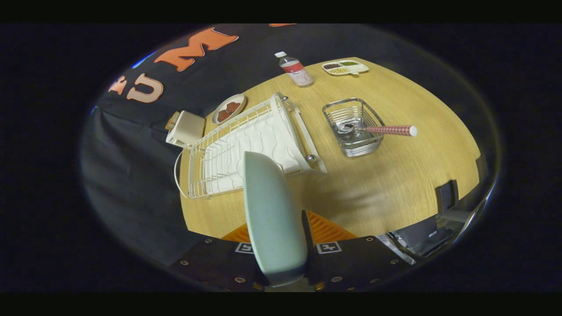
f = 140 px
1. What distance separates the divided tray located at [344, 67] from the small dish located at [228, 109]?
roughly 47.2 centimeters
2. Could you estimate how far the table located at [395, 184] is from the camera?
roughly 21.9 centimeters
3. Where along the depth axis is the pale box located at [186, 128], counting from the camera?
roughly 50.1 centimeters
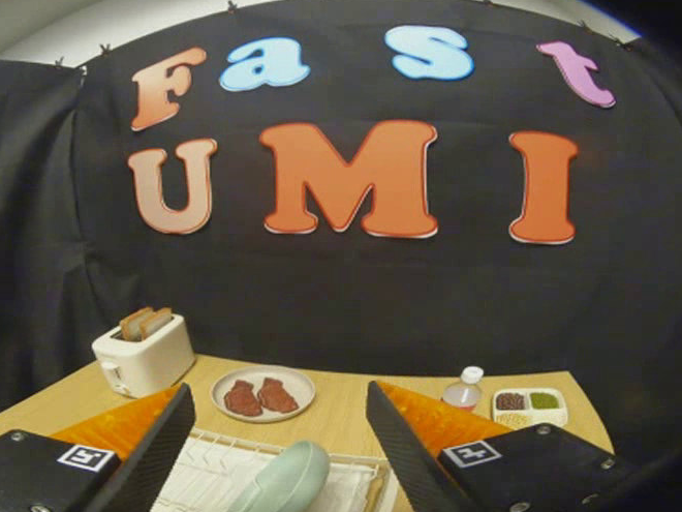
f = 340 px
4. What distance separates pixel [417, 356] from the bench located at [339, 424]?
roughly 24.4 centimeters
5. Could you estimate how far pixel [312, 264] is from the camera?
roughly 68.9 centimeters
6. Where along the depth axis is the bench located at [339, 424], counting from the camera?
roughly 51.6 centimeters
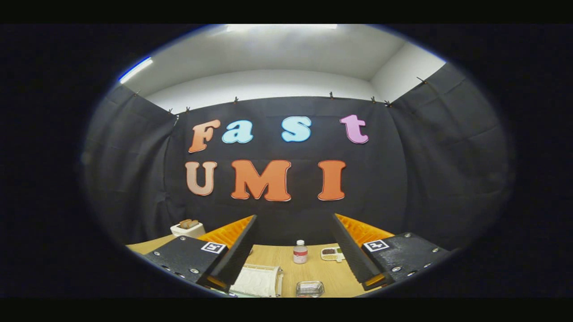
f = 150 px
7. What distance separates the white toaster located at [190, 232] from the small tray located at [332, 253]?
roughly 72.4 centimeters
8. Could you estimate how far the small tray located at [332, 253] is from the camera?
roughly 61.3 centimeters
9. Where along the depth axis is the white toaster located at [190, 232], counting from the camera?
roughly 51.7 centimeters
